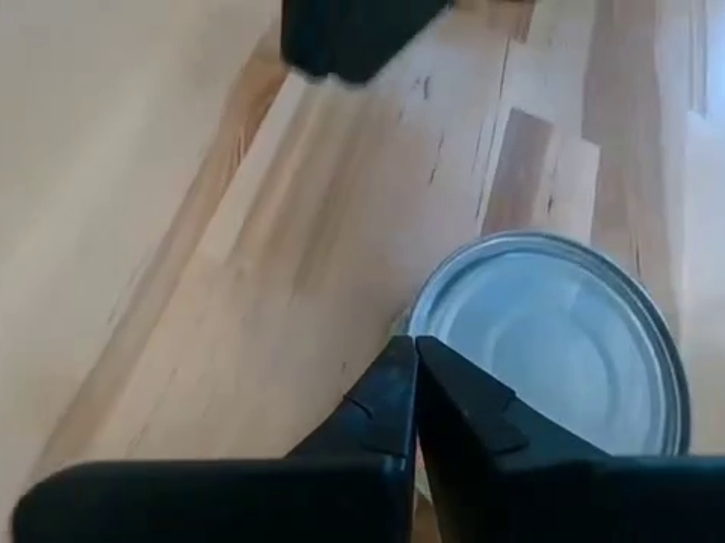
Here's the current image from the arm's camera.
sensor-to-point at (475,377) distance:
8.1 cm.
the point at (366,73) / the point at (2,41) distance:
13.8 cm.
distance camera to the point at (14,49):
16.3 cm.
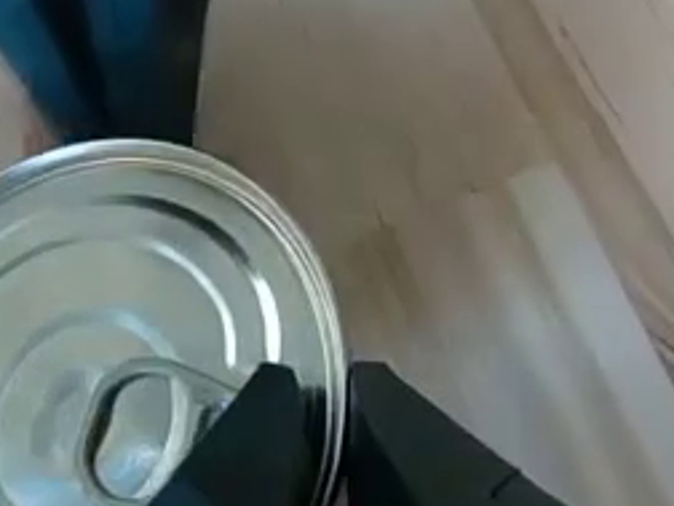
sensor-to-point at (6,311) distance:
13.2 cm.
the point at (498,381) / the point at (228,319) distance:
4.6 cm.
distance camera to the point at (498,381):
14.1 cm.
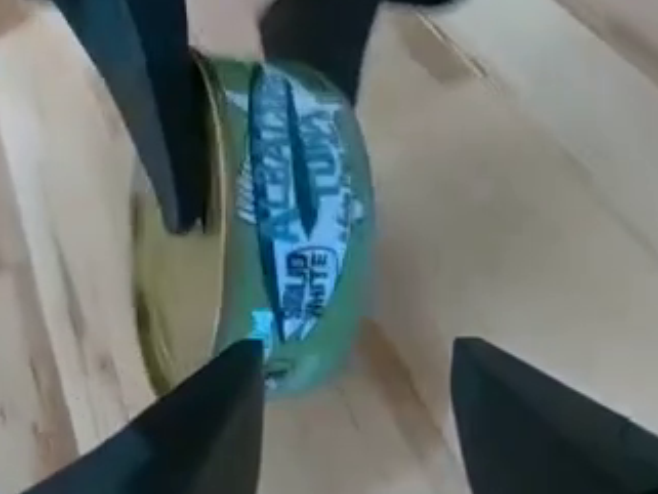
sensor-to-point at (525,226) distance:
20.9 cm.
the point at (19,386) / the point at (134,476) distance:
17.7 cm.
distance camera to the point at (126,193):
25.1 cm.
